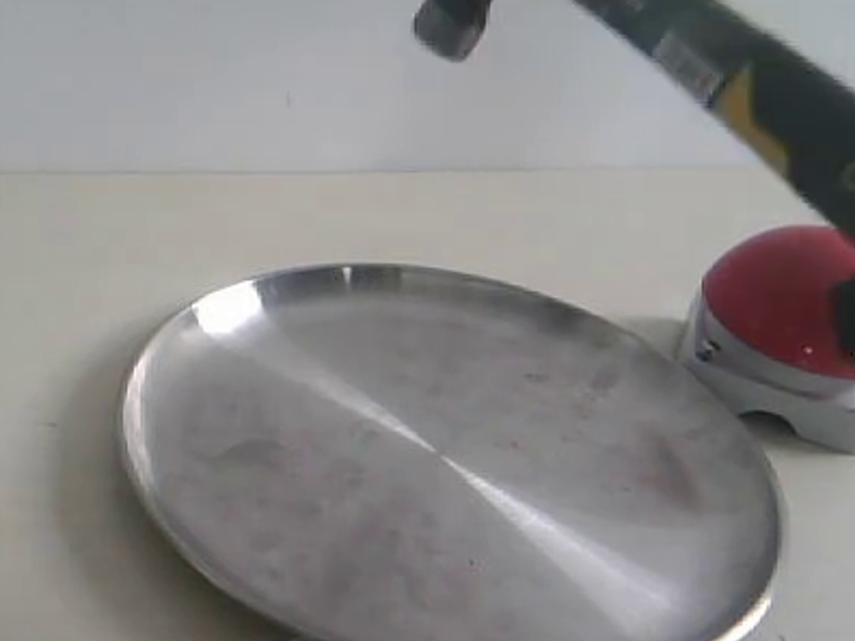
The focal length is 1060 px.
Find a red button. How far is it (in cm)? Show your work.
Pixel: (767, 292)
Edges: (774, 229), (812, 371)
Span in pixels = sqrt((812 - 774)^2 + (371 - 229)^2) = 147 px
True span: about 6.7 cm
Distance = focal length * true span / span in pixels = 1060 * 6.7 / 147 = 48.3 cm
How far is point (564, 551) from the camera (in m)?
0.39
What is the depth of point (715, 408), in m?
0.45
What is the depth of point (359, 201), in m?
0.61
